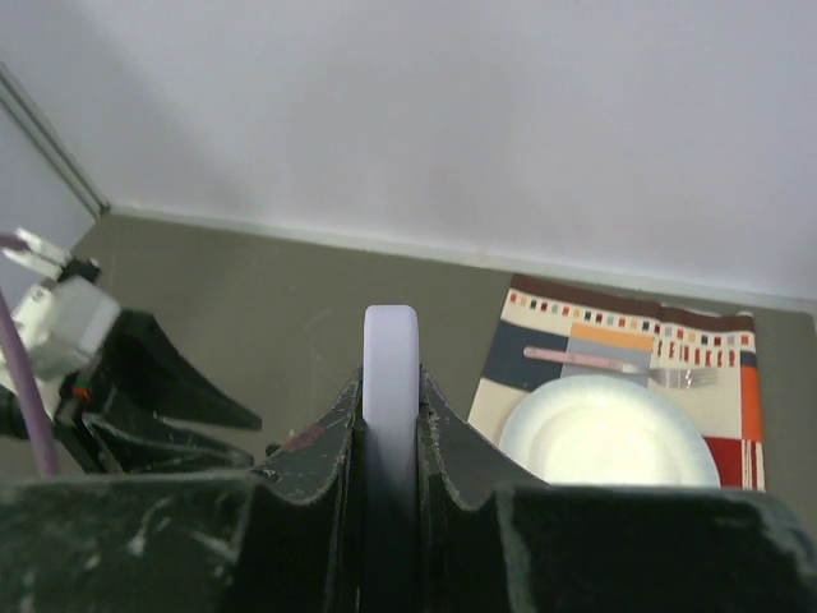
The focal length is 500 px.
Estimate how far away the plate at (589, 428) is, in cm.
50.5
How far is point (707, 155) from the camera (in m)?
0.539
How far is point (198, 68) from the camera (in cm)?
63.6
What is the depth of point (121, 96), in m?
0.711
